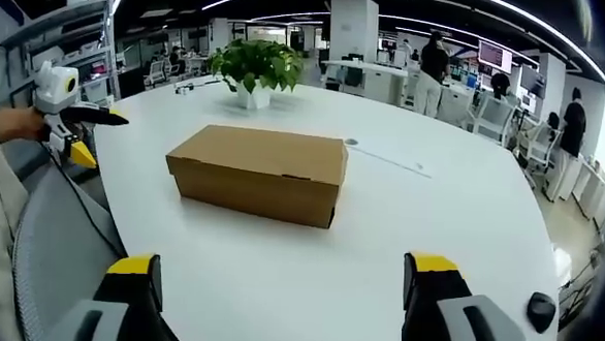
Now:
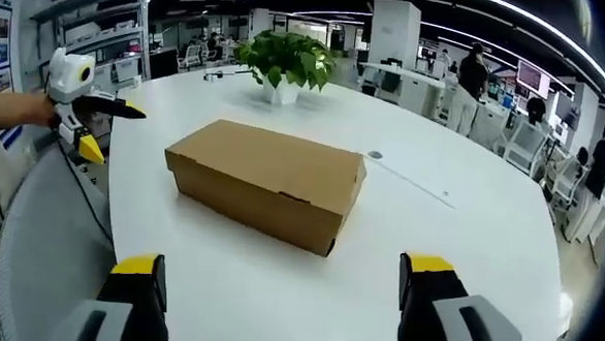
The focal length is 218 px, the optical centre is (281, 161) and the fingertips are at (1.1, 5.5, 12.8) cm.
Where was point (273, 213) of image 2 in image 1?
[274, 197]
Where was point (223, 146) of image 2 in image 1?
[219, 146]
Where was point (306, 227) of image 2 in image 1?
[306, 204]
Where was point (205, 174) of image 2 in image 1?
[207, 172]
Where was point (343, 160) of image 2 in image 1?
[327, 145]
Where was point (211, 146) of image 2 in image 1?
[208, 147]
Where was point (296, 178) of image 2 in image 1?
[292, 162]
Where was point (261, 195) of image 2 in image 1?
[263, 183]
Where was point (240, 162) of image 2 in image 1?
[240, 157]
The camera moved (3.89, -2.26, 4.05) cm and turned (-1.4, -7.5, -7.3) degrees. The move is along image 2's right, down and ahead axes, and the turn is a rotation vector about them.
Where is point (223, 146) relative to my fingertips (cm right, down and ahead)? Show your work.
Match in image 1: (219, 146)
Lens distortion: small
Corrected for the turn = (219, 146) rotated by (1.4, 7.5, 7.3) degrees = (251, 135)
Shift in x = 251 - 223 = 28 px
Pixels from centre = 251 - 281 = -30 px
Depth = (focal length * move right - pixels from centre * move ahead) / shift = (218 * 3.89 - (-30) * 4.05) / 28 = (848.02 - (-121.5)) / 28 = 969.52 / 28 = 34.6 cm
Right of the camera ≈ -9.5 cm
Down from the camera ≈ -2.5 cm
Offset = (right, down, depth) - fingertips = (-9.5, -2.5, 34.6) - (1.1, 5.5, 12.8) = (-10.6, -8.0, 21.8) cm
Is that point where the fingertips would close? no
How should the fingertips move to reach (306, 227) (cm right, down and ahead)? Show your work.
Match in image 1: (306, 204)
Lens distortion: small
Corrected for the turn = (306, 204) rotated by (1.4, 7.5, 7.3) degrees = (330, 204)
Shift in x = 330 - 306 = 24 px
Pixels from centre = 330 - 281 = 49 px
Depth = (focal length * move right - pixels from centre * move ahead) / shift = (218 * 3.89 - 49 * 4.05) / 24 = (848.02 - 198.45) / 24 = 649.57 / 24 = 27.1 cm
Right of the camera ≈ 3.1 cm
Down from the camera ≈ 8.5 cm
Offset = (right, down, depth) - fingertips = (3.1, 8.5, 27.1) - (1.1, 5.5, 12.8) = (2.0, 3.0, 14.3) cm
Is that point where the fingertips would close? no
